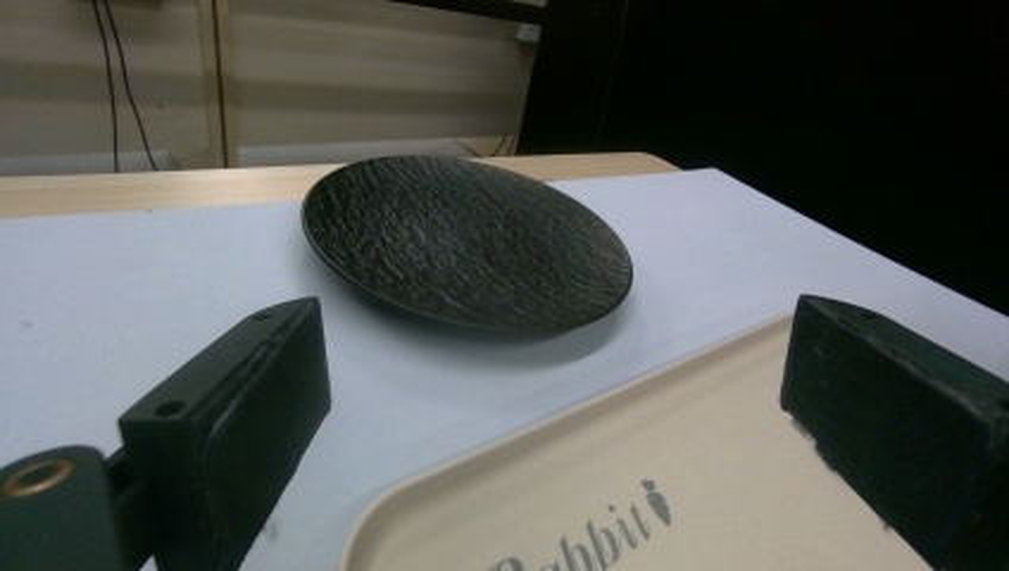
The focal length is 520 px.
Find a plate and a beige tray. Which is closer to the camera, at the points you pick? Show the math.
Plate: at (467, 243), depth ≈ 34.0 cm
Beige tray: at (684, 446), depth ≈ 24.1 cm
Compare the depths: 24.1 < 34.0
Closer to the camera: beige tray
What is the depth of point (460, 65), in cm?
165.7
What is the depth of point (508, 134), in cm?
194.7
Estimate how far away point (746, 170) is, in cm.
115.7
